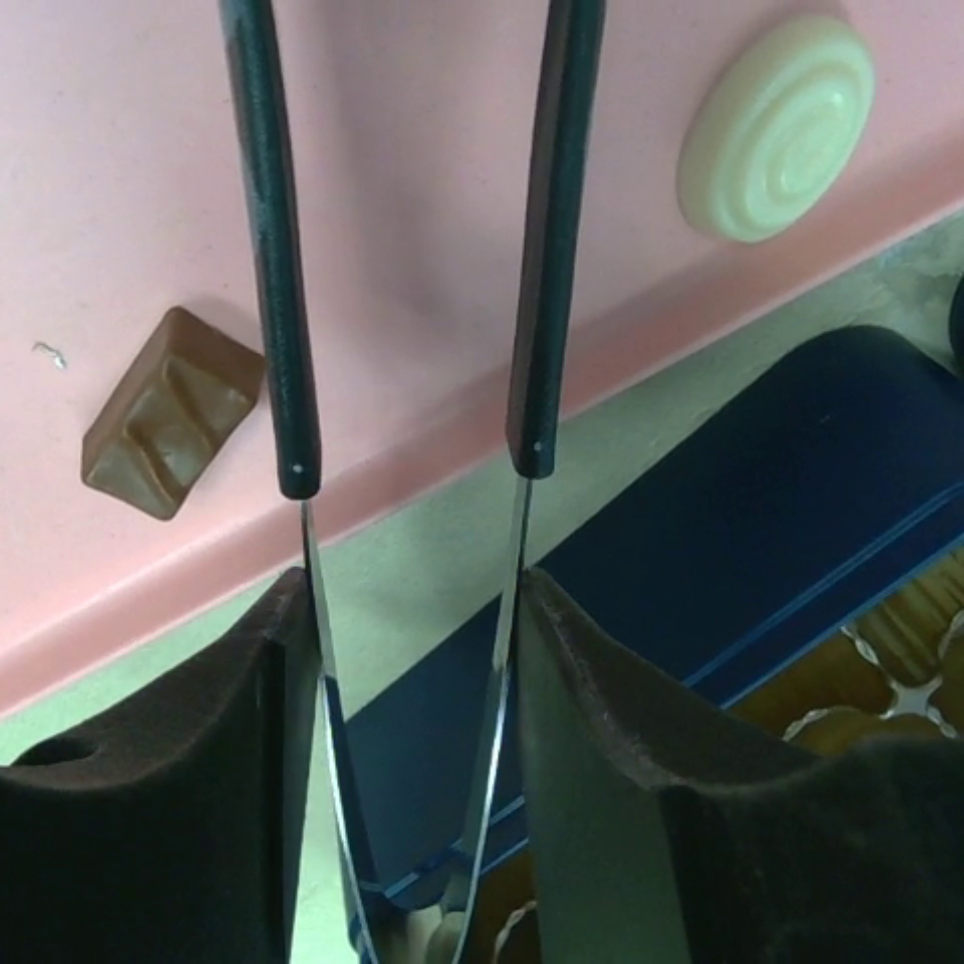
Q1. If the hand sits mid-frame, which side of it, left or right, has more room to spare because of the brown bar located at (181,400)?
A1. right

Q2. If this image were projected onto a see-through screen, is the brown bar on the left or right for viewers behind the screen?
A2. right

